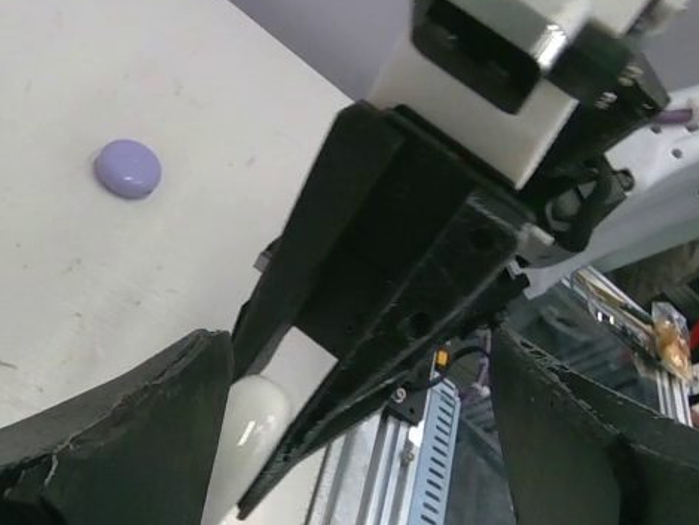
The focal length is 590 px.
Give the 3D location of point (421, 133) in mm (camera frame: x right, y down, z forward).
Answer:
(23, -41, 183)

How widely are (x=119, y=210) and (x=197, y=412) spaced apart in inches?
14.82

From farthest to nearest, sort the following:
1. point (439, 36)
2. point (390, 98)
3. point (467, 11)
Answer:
point (390, 98) → point (439, 36) → point (467, 11)

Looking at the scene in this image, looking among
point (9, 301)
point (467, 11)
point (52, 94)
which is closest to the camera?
point (467, 11)

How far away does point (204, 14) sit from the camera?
63.9cm

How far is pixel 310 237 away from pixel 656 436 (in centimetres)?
12.5

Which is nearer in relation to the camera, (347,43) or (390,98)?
(390,98)

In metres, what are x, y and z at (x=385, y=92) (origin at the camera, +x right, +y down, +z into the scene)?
(0.012, -0.056, 0.194)

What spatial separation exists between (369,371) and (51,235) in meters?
0.326

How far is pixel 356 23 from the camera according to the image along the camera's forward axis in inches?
27.66

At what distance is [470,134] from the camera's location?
186mm

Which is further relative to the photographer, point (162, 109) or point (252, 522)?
point (162, 109)

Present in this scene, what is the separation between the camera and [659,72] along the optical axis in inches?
25.83

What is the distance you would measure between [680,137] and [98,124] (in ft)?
1.412

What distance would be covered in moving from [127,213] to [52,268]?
77 millimetres

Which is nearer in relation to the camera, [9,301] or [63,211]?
[9,301]

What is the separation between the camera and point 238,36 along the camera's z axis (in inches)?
25.77

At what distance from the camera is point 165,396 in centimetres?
10.4

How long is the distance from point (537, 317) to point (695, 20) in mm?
388

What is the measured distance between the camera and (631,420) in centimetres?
8.6

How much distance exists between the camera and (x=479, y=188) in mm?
176

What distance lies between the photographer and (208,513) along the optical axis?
0.150 meters

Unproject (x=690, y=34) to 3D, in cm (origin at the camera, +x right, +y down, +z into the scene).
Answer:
(37.1, -24.7, 62.6)
